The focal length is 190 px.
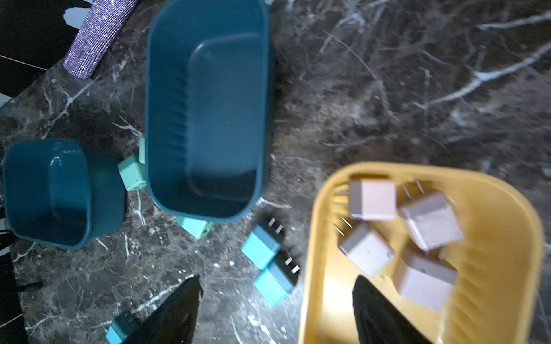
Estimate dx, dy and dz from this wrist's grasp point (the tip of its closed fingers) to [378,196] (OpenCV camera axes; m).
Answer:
(0.110, -0.030, 0.106)

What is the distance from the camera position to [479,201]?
0.184m

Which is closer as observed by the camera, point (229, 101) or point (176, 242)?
point (229, 101)

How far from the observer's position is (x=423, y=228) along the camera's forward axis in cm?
19.0

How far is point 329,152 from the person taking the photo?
247 millimetres

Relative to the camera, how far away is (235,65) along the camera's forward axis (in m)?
0.282

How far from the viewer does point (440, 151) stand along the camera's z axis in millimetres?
213

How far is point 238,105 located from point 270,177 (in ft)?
0.360

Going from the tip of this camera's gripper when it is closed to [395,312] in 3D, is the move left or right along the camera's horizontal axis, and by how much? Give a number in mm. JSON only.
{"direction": "right", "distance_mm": 45}

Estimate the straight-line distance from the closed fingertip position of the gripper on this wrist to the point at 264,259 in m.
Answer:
0.162

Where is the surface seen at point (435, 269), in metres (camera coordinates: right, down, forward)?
(0.161, 0.087, 0.190)

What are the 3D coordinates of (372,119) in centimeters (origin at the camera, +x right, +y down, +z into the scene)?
(11.9, -6.3, 23.2)

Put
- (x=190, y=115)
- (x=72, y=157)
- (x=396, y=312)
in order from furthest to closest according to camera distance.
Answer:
1. (x=72, y=157)
2. (x=190, y=115)
3. (x=396, y=312)

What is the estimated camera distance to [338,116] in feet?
0.799

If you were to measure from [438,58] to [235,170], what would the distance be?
0.894 feet

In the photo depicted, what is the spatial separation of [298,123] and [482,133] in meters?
0.194

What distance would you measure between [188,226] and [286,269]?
0.495ft

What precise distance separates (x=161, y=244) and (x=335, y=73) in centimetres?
36.7

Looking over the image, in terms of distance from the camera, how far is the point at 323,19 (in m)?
0.247

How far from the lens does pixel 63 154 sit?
399mm

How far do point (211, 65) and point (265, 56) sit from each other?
14.0cm

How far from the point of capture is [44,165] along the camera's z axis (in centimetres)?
39.5

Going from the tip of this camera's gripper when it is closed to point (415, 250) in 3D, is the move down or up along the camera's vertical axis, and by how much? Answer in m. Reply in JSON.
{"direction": "down", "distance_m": 0.027}

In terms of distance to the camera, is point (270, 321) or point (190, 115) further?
point (190, 115)

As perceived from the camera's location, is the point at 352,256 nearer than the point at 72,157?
Yes

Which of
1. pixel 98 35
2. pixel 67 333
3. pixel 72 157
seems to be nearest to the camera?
pixel 98 35

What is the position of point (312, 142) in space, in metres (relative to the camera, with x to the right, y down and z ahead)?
(0.053, -0.040, 0.253)
